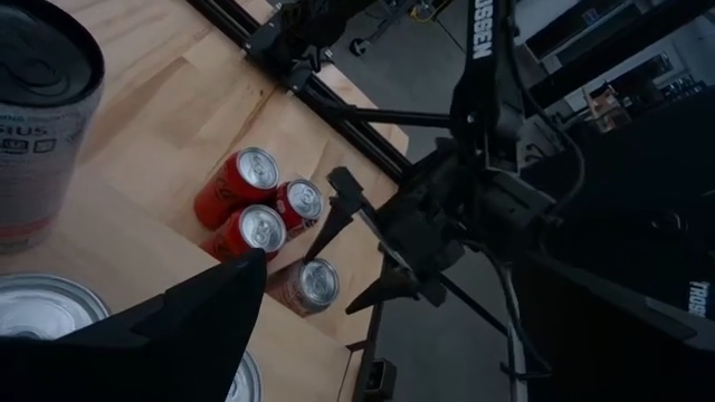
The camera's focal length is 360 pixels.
[request] Give me the fingertip distance to the orange can at x=241, y=185. Roughly is fine.
[reply] about 0.33 m
[request] How big is the sideways gap from the hand to the silver can at x=50, y=306, and which way? Roughly is fine.
[reply] left 0.13 m
[request] How far should the fingers shift up or down, in the wrist frame, to be in line with the silver-topped can at x=304, y=285? Roughly is fine.
[reply] down 0.16 m
